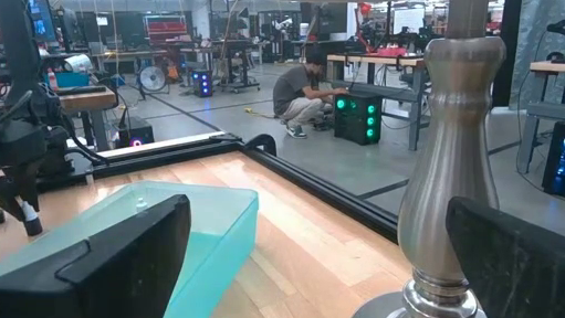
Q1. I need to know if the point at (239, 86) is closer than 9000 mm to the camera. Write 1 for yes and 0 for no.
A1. 1

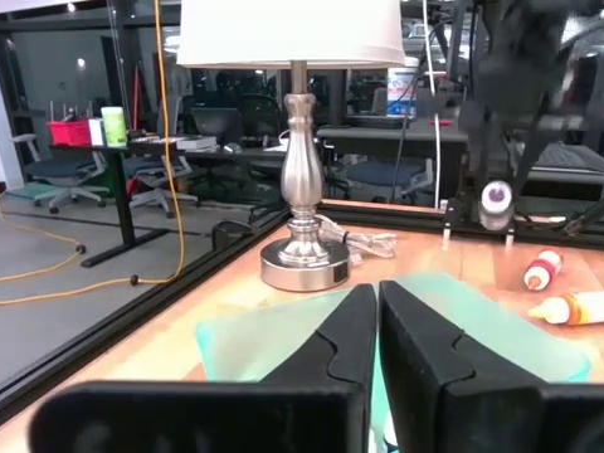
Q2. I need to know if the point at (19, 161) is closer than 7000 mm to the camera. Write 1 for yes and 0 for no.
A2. 1

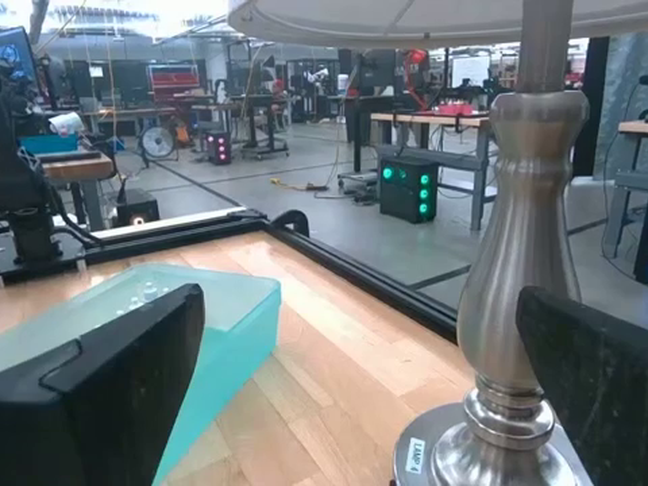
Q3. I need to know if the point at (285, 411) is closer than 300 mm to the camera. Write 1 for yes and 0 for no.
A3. 0

